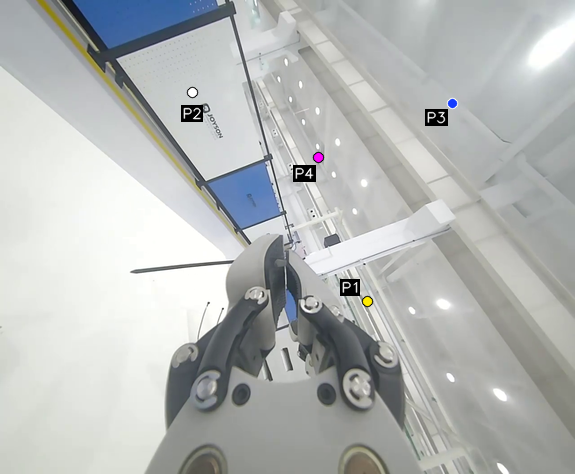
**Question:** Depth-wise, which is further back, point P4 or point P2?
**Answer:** point P4

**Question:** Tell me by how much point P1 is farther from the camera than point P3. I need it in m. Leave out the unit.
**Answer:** 2.85

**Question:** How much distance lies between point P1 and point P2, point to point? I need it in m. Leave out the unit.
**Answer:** 5.26

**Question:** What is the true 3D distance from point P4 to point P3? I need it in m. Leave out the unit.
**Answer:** 3.56

